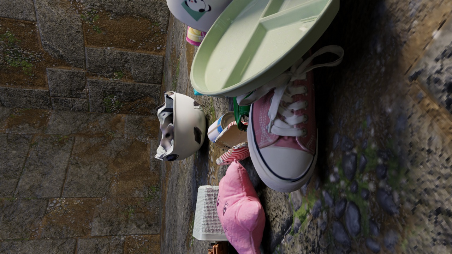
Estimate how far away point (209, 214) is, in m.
0.660
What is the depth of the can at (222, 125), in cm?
74.1
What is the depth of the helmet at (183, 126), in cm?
105.7
